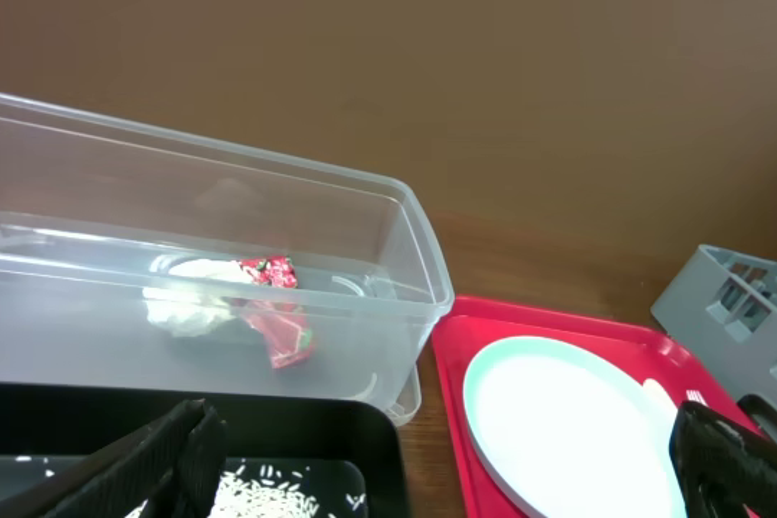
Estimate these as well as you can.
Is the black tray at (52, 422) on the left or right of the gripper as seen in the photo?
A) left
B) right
A
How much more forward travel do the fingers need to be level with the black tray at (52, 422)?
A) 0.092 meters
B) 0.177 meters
A
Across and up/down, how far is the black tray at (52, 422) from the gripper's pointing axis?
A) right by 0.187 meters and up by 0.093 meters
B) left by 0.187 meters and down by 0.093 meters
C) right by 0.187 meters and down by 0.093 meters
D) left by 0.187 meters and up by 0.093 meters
B
